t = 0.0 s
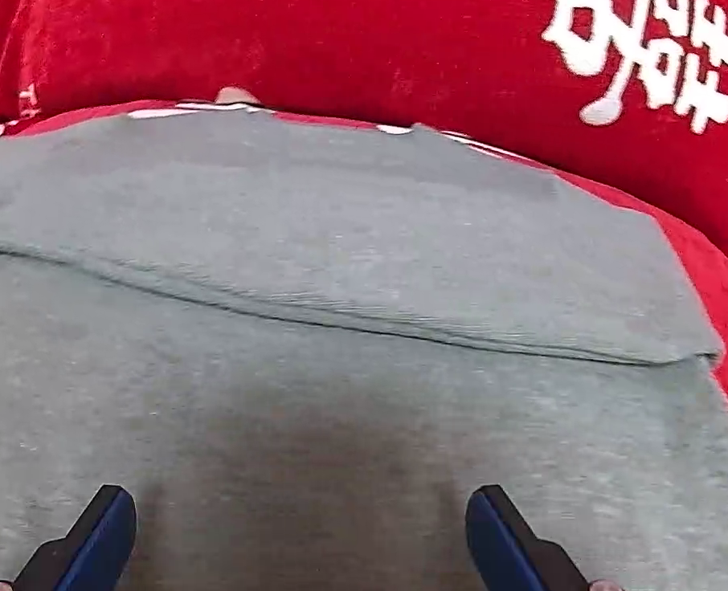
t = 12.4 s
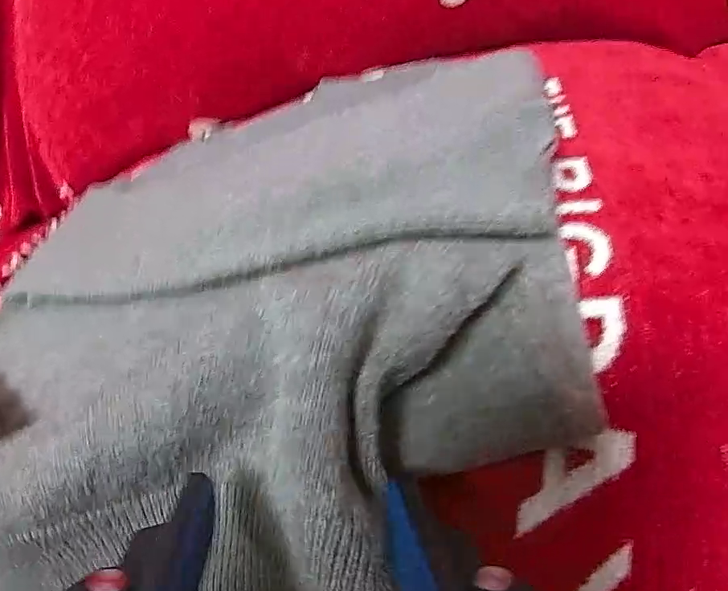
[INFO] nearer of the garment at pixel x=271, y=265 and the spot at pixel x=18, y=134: the garment at pixel x=271, y=265
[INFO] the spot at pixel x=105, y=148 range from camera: 52.7 cm
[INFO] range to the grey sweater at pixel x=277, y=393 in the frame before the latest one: 15.4 cm
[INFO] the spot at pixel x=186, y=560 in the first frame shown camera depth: 10.9 cm
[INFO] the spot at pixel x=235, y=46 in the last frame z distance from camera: 42.5 cm
